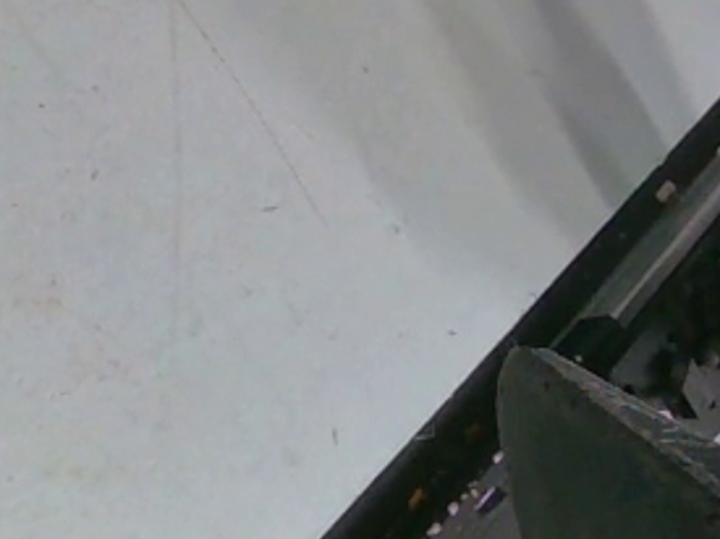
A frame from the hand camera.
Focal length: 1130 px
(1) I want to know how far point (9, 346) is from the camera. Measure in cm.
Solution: 37.9 cm
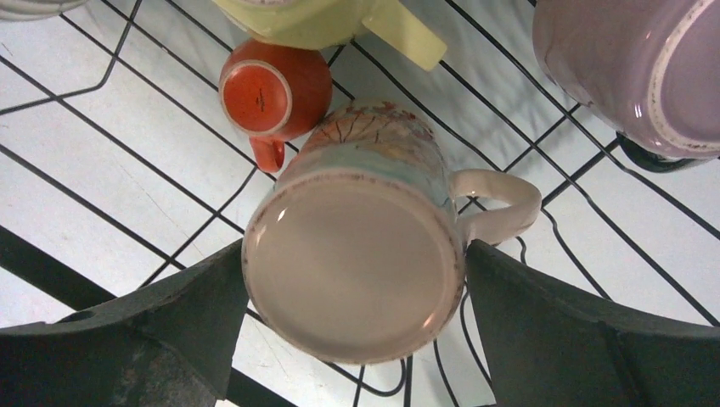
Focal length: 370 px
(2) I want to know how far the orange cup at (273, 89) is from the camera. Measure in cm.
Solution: 18.7 cm
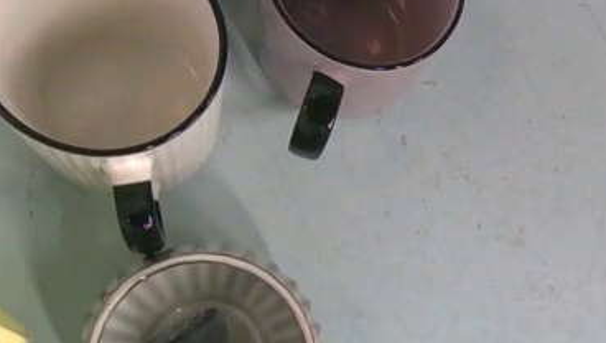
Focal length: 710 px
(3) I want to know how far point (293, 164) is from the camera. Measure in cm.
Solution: 37.8 cm
